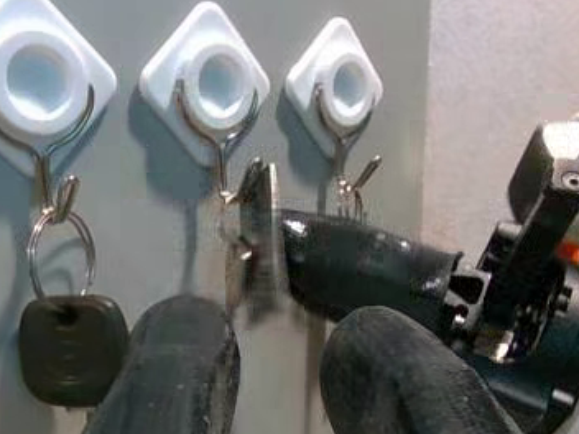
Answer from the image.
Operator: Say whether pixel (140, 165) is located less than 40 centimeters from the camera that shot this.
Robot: Yes.
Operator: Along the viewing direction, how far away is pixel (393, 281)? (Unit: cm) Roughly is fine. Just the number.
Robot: 20
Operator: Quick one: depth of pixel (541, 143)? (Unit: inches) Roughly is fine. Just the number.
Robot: 9
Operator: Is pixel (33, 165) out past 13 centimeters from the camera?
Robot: Yes.
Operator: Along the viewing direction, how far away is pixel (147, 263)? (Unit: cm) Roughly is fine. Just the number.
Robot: 21
